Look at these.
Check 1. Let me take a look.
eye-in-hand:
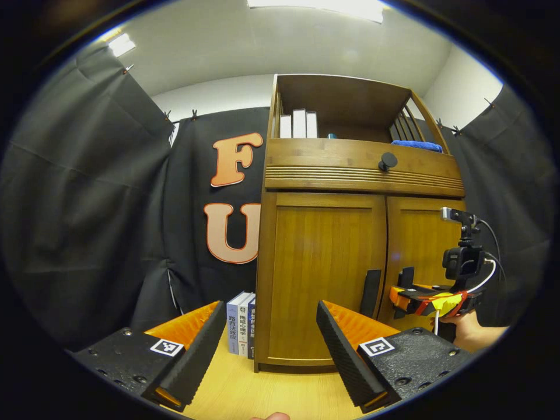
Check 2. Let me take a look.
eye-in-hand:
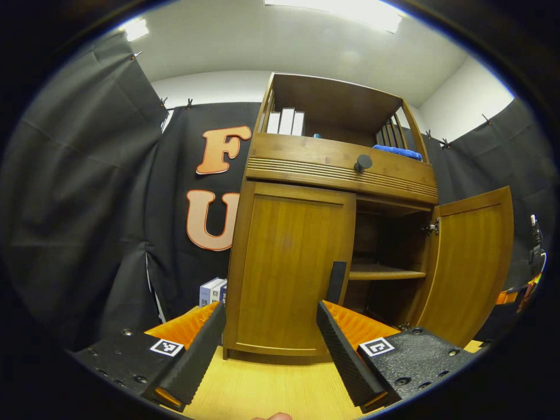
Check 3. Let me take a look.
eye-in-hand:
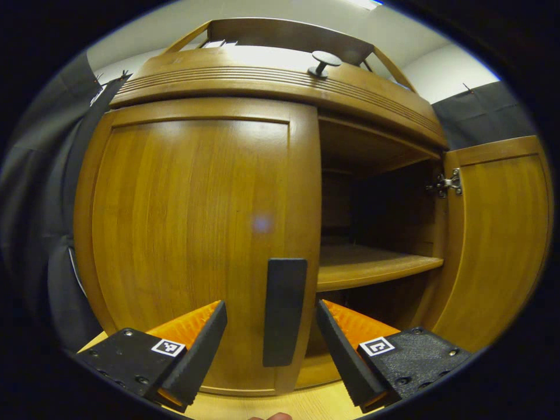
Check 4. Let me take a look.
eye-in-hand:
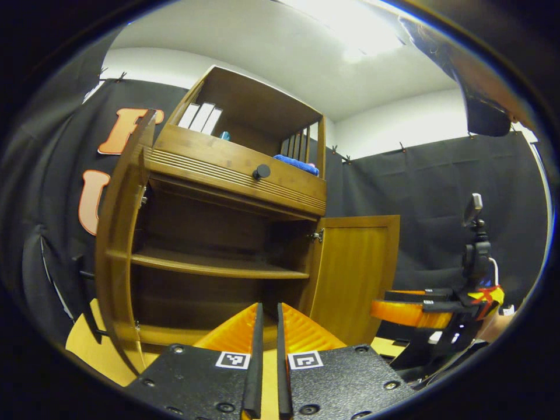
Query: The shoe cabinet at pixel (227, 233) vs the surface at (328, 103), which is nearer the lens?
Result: the shoe cabinet at pixel (227, 233)
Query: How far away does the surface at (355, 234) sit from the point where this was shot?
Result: 44.3 cm
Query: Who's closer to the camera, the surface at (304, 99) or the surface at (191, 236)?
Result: the surface at (191, 236)
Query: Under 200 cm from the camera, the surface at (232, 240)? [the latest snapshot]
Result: yes
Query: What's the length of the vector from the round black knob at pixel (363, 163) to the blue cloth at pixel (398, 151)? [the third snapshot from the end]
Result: 20.2 cm
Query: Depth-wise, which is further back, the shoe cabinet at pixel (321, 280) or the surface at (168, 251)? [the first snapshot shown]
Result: the surface at (168, 251)
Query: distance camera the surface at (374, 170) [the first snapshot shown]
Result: 37.9 cm
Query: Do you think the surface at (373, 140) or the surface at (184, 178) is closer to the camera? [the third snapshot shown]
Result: the surface at (184, 178)
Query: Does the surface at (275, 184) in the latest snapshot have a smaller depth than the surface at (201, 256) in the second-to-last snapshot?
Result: no
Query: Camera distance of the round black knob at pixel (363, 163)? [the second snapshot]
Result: 39.5 cm
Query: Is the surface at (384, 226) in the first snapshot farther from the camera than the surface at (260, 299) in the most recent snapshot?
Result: no
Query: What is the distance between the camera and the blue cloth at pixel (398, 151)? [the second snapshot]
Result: 46.5 cm
